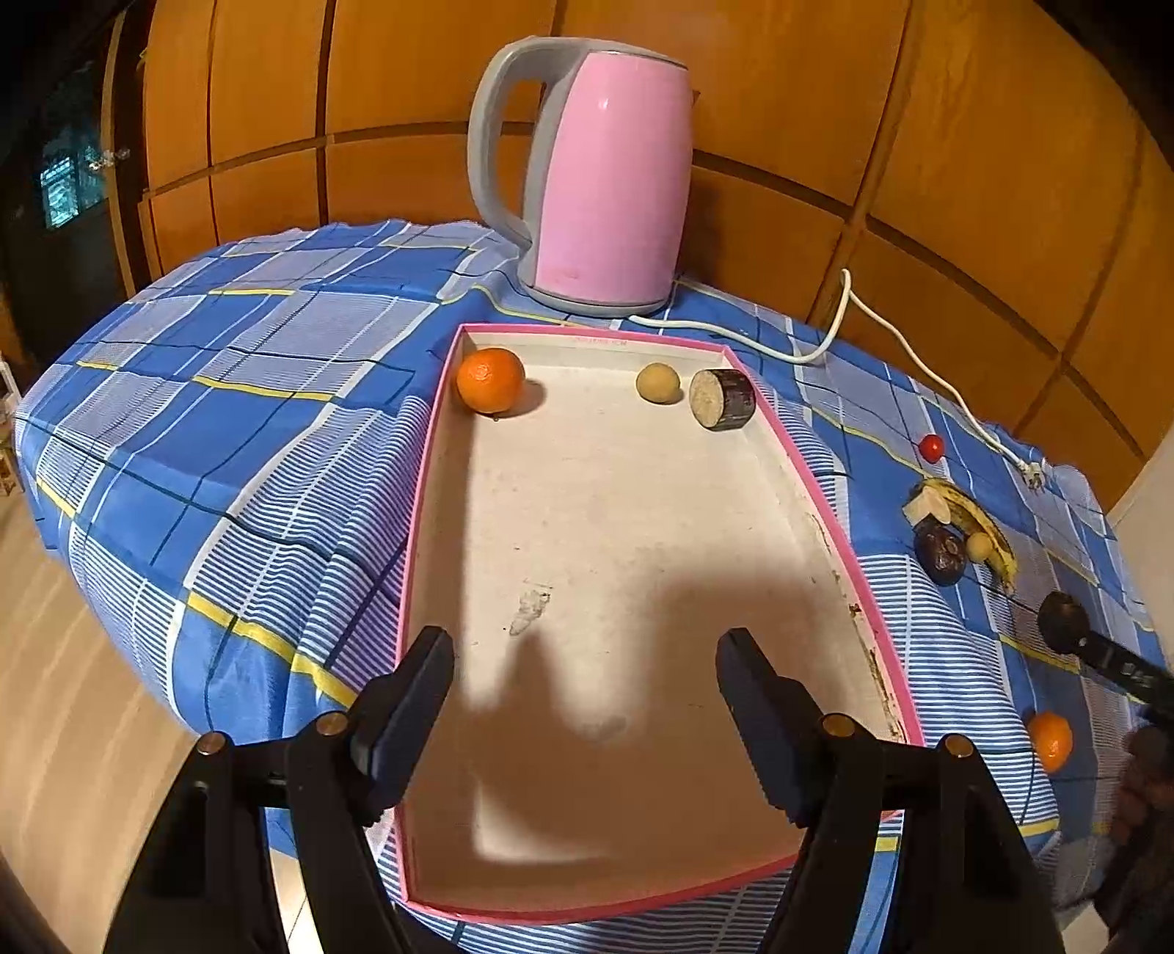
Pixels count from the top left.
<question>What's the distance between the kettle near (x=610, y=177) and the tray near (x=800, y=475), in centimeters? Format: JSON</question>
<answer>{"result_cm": 26}</answer>
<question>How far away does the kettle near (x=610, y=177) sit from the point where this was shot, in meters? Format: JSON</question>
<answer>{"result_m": 0.27}</answer>
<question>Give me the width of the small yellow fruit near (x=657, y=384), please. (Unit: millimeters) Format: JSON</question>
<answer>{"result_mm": 29}</answer>
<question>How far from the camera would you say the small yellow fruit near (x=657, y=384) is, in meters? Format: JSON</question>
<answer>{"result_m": 0.27}</answer>
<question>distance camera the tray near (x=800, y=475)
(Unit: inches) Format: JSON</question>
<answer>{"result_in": 9}</answer>
